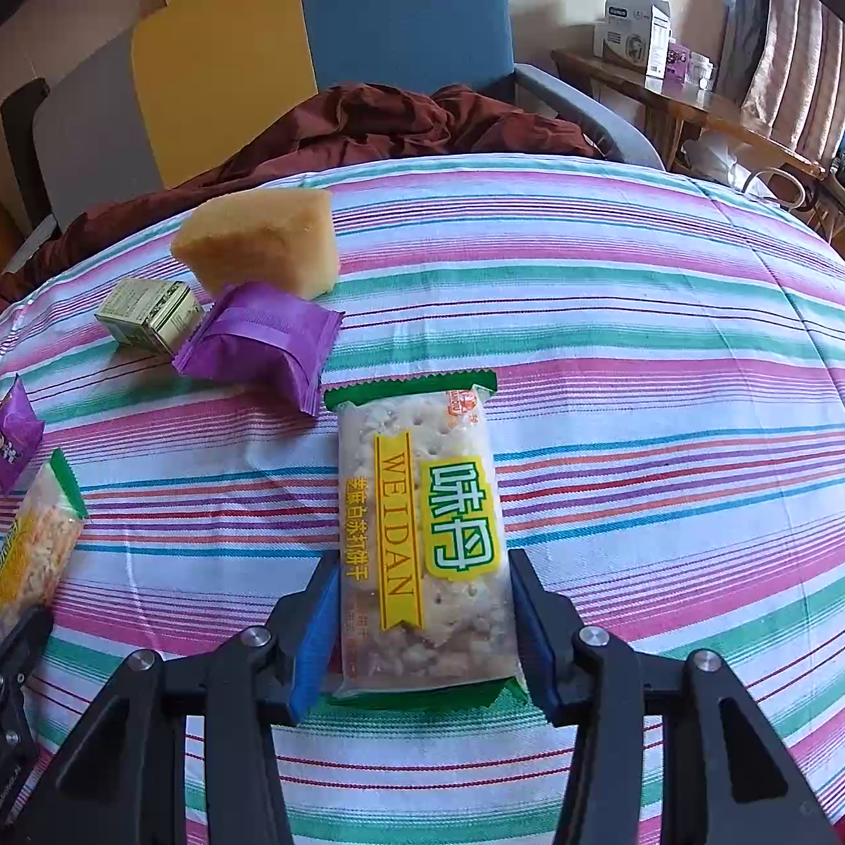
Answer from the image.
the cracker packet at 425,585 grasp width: 4.7 centimeters.
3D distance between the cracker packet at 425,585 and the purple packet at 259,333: 10.5 centimeters.
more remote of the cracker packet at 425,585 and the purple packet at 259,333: The purple packet.
